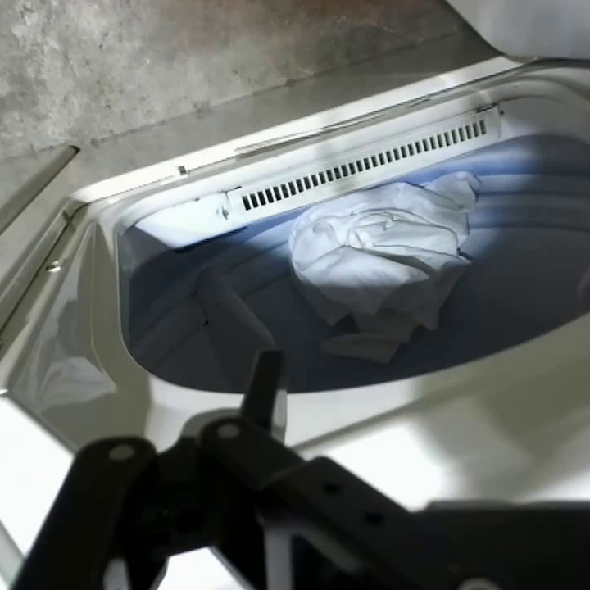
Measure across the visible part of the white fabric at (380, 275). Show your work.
True size ≈ 22.6 cm
Edges: (304, 295), (462, 254)
Size in pixels = √((462 − 304)² + (295 − 254)²) = 163 px
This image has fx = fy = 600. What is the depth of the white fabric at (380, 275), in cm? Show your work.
Depth = focal length × true size ÷ size in pixels = 600 × 22.6 ÷ 163 = 83.2 cm
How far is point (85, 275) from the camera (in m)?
0.486
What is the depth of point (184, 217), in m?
0.651
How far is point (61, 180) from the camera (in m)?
0.717
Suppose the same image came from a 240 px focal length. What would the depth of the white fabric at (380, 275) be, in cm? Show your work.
Depth = focal length × true size ÷ size in pixels = 240 × 22.6 ÷ 163 = 33.3 cm
